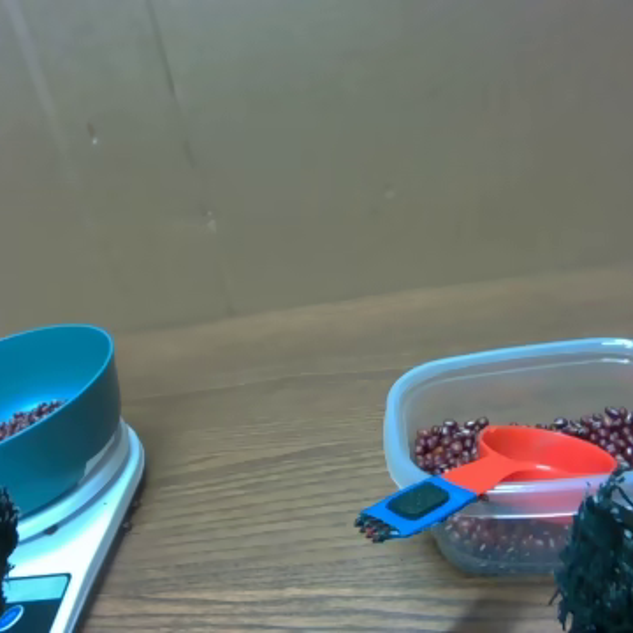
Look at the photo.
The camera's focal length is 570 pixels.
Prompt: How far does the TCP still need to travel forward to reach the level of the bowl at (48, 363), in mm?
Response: It's 316 millimeters.

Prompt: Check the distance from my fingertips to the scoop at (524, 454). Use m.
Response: About 0.221 meters straight-line.

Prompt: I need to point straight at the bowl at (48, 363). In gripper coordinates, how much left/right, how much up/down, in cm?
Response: Aligning the claw with the bowl at (48, 363) in the gripper's frame takes 19.6 centimeters to the left and 14.8 centimeters down.

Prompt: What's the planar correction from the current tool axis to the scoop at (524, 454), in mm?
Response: In gripper coordinates, pointing the fingers straight at the scoop at (524, 454) calls for a shift of 112 millimeters to the right and 109 millimeters down.

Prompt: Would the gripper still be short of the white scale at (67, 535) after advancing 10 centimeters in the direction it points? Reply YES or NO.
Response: YES

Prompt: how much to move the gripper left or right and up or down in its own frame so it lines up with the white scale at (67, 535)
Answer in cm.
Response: It's 14.1 centimeters to the left and 19.6 centimeters down in the gripper's frame.

